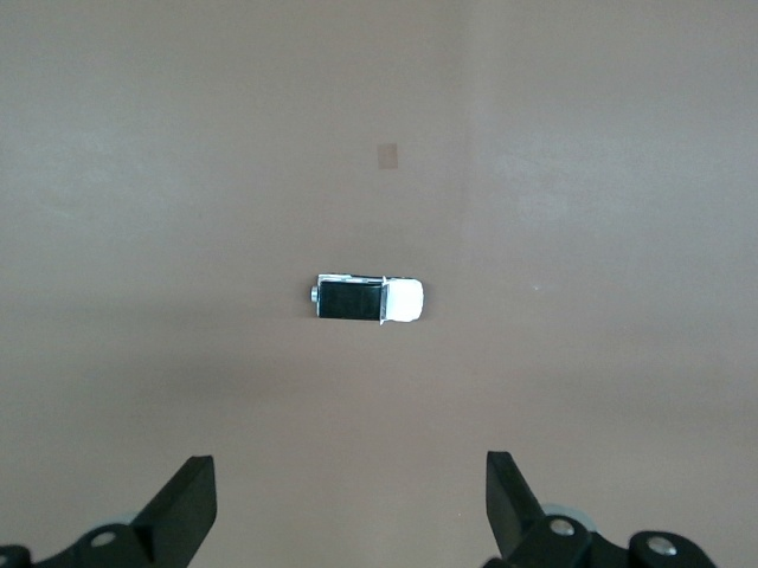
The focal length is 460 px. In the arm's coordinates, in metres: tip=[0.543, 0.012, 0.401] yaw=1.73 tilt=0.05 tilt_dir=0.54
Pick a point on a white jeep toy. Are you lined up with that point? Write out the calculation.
White jeep toy: pixel (367, 298)
Spot straight below the gripper: (367, 301)
Gap right in the image ≈ 0.000 m
Gap up in the image ≈ 0.003 m
Image right, in the arm's axes = (cos(yaw), sin(yaw)) = (cos(1.73), sin(1.73)) = (-0.159, 0.987)
Image up, in the arm's axes = (-sin(yaw), cos(yaw)) = (-0.987, -0.159)
Move = gap right * image right + gap up * image up = 0.000 * (-0.159, 0.987) + 0.003 * (-0.987, -0.159) = (-0.003, 0.000) m
Goal = tip + move = (0.543, 0.012) + (-0.003, 0.000) = (0.540, 0.012) m
Length of the move = sqrt((-0.003)^2 + 0.000^2) = 0.003 m
Lined up (within 0.02 m)? 0.003 < 0.02, so yes
